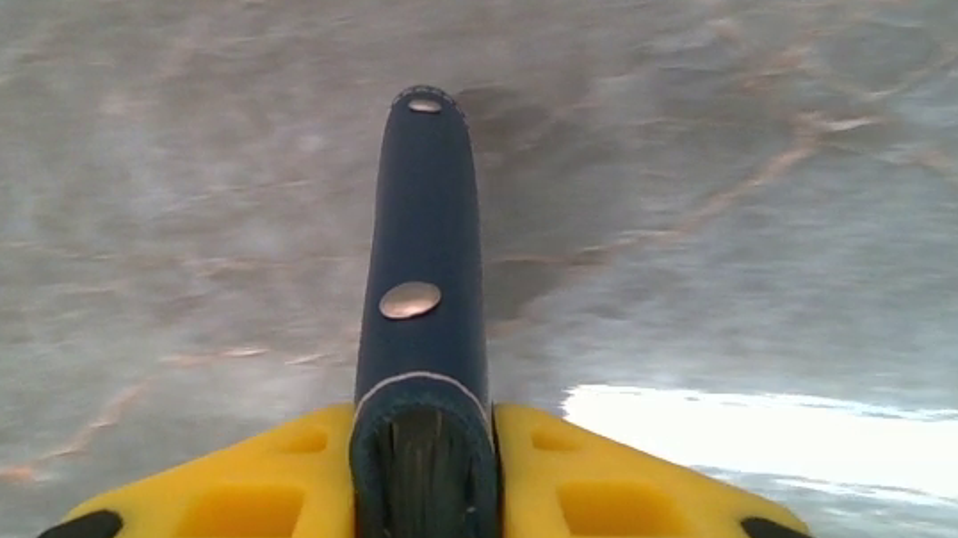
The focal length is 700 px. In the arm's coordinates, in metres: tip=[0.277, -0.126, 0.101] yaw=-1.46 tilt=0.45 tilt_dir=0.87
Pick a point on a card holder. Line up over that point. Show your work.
Card holder: pixel (428, 232)
Going straight down, the gripper lands at: (543, 272)
Error right in the picture ≈ 0.000 m
Error up in the picture ≈ 0.028 m
Picture right, in the arm's axes = (cos(yaw), sin(yaw)) = (cos(-1.46), sin(-1.46)) = (0.111, -0.994)
Picture up, in the arm's axes = (-sin(yaw), cos(yaw)) = (0.994, 0.111)
Move = error right × picture right + error up × picture up = 0.000 × (0.111, -0.994) + 0.028 × (0.994, 0.111) = (0.028, 0.003) m
Target = tip + move = (0.277, -0.126) + (0.028, 0.003) = (0.305, -0.123) m
Length of the move = √(0.028² + 0.003²) = 0.028 m
Lined up before moving (within 0.02 m)? 0.028 ≥ 0.02, so no
